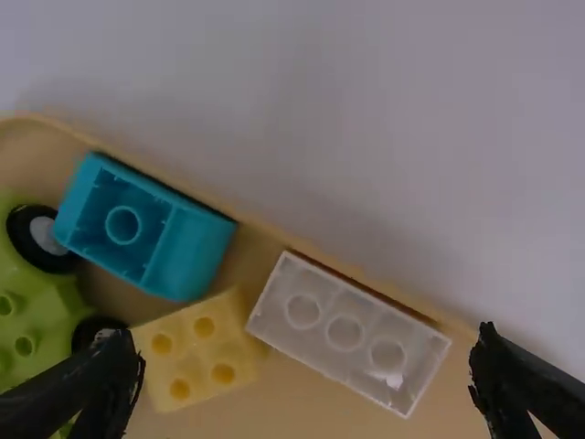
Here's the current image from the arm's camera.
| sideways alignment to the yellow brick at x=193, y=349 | Left by 4 centimetres |
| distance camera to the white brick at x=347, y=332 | 12 centimetres |
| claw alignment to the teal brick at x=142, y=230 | Left by 5 centimetres, up by 2 centimetres |
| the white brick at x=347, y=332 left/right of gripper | Right |
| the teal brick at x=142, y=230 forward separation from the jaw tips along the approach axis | 4 centimetres |
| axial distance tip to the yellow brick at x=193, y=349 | 2 centimetres |
